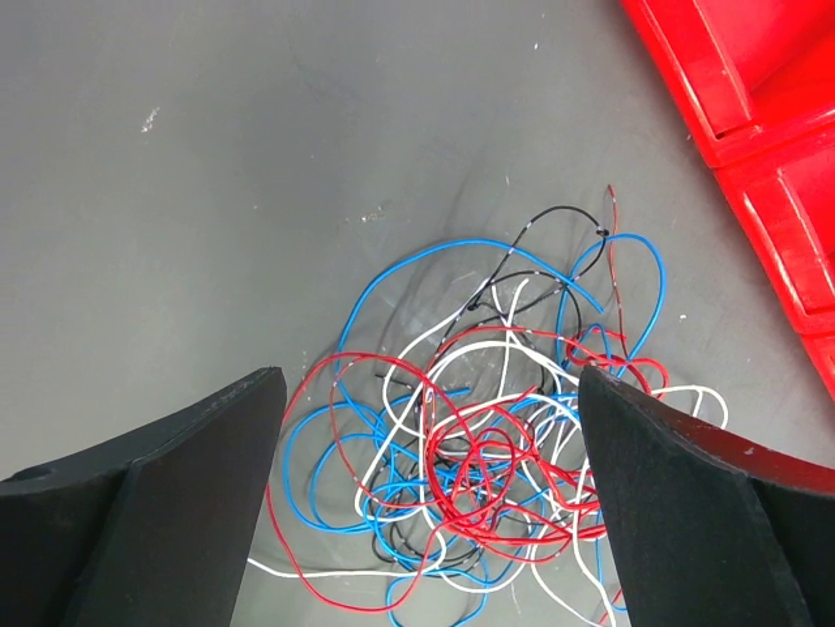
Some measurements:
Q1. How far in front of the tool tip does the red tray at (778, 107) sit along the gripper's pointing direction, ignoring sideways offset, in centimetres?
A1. 16.9 centimetres.

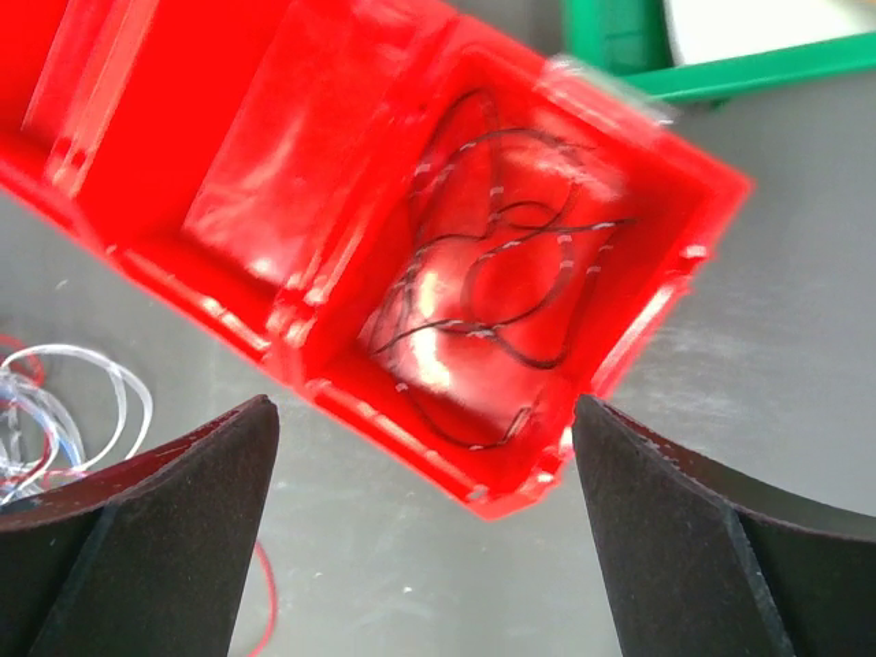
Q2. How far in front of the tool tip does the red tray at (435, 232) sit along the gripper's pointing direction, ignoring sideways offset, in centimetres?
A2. 13.6 centimetres.

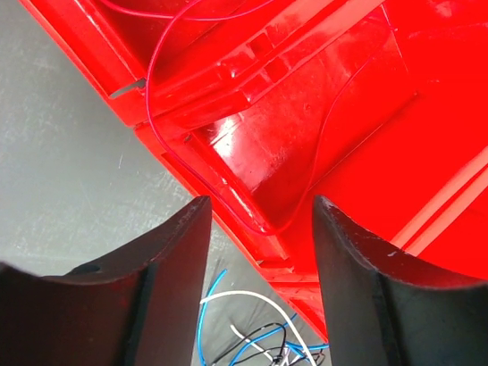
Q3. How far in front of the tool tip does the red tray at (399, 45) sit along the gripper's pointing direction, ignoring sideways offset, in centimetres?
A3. 13.1 centimetres.

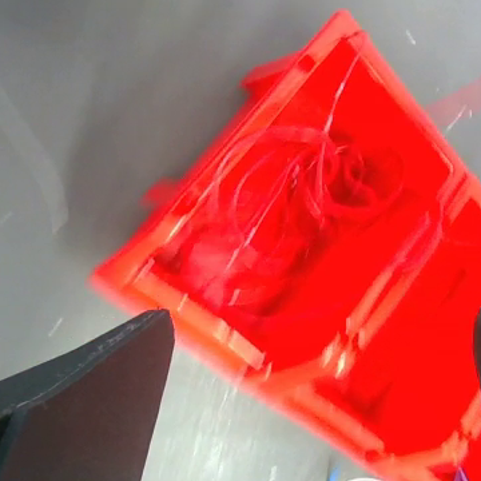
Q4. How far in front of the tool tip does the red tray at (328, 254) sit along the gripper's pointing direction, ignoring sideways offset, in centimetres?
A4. 13.9 centimetres.

